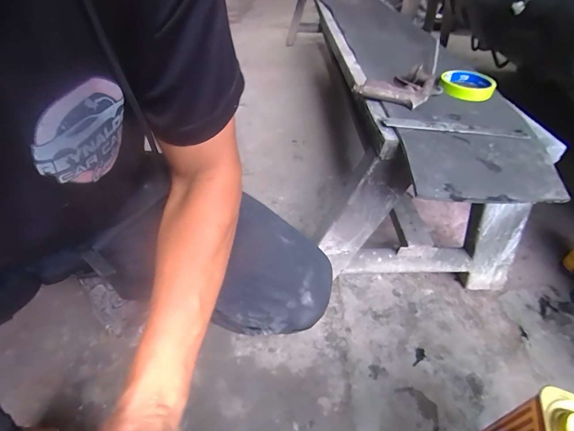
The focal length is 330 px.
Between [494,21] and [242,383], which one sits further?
[494,21]

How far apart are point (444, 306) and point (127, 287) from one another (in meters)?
0.596

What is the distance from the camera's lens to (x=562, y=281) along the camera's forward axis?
0.704 m

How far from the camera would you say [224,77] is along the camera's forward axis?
0.968 feet

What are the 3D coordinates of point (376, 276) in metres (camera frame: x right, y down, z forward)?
(0.191, 0.129, 0.690)

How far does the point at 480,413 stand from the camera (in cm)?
50.3

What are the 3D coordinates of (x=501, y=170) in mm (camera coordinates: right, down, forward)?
(266, -56, 404)

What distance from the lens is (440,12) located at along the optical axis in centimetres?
194.3

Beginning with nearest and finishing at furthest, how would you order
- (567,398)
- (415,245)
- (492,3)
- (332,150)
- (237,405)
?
(567,398), (237,405), (415,245), (492,3), (332,150)

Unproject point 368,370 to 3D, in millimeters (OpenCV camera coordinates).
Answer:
(137, 260, 545)

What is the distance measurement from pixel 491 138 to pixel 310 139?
2.243 feet

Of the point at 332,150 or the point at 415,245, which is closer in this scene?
the point at 415,245

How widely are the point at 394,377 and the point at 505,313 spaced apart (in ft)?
0.929

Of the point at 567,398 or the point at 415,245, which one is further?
the point at 415,245

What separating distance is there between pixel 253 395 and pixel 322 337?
15.2 centimetres

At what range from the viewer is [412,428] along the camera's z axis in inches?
19.17

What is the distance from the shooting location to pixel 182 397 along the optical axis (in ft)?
0.989

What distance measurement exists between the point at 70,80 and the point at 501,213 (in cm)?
59.6

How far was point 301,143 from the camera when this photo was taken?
1.072m

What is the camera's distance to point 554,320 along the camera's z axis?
0.635 m

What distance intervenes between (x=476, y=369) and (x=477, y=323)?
0.324ft

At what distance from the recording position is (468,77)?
0.606 metres

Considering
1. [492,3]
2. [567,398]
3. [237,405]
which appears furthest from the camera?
[492,3]
